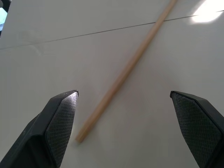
**Question:** ok so the stick at (129, 66) and the spot at pixel (50, 148), which one is further away from the camera in this shot
**Answer:** The stick at (129, 66)

**Question:** distance camera the spot at pixel (44, 109)
In inches, please.
**Answer:** 2.6 in

**Question:** Judging by depth only, is the spot at pixel (53, 46) nearer to the viewer than the spot at pixel (183, 125)? True or false?
**Answer:** False

**Question:** How far back from the lens is the spot at pixel (66, 133)? In inches, please.
**Answer:** 3.0 in

**Question:** What's the length of the vector from the stick at (129, 66) to the spot at pixel (44, 109)? In inches, please.
**Answer:** 3.8 in

**Question:** Find the distance between the spot at pixel (184, 13) and the spot at pixel (66, 133). In inches, please.
**Answer:** 7.2 in

